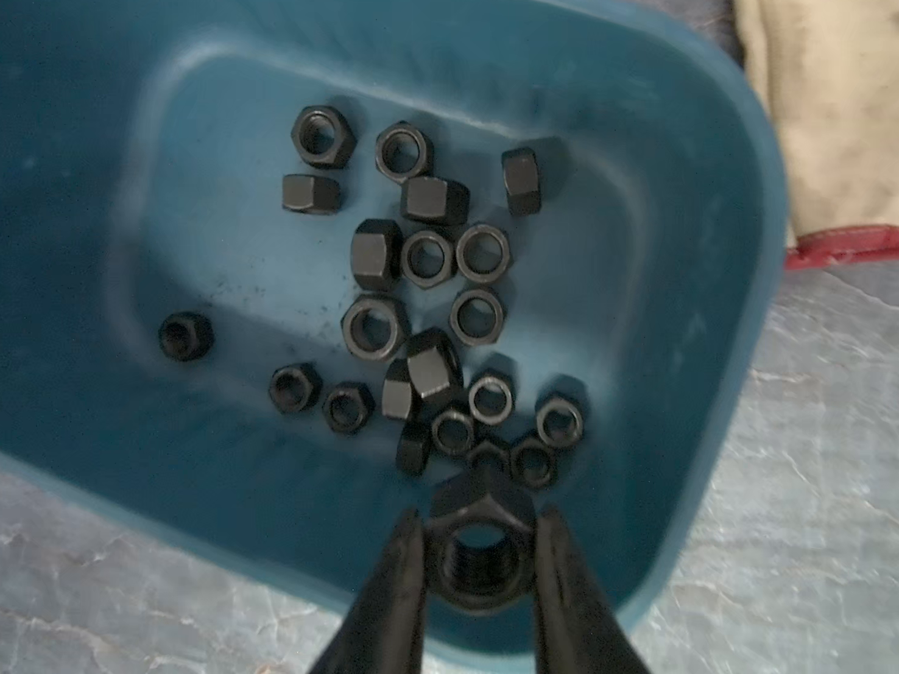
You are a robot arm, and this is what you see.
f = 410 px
If you cut out the neighbour nut @ 435,200 and the black nut @ 183,332 and pasted them in a row reversing their left-to-right order, which would be leftmost, the neighbour nut @ 435,200 or the black nut @ 183,332?
Answer:
the neighbour nut
If the image were rotated 180 degrees in its own plane, which side of the black nut @ 183,332 would the neighbour nut @ 435,200 be on, right or left?
Answer:
left
If a curtain were drawn across the photo starting from the right edge, would the teal storage box @ 119,71 be hidden before the centre is?
Answer:
no
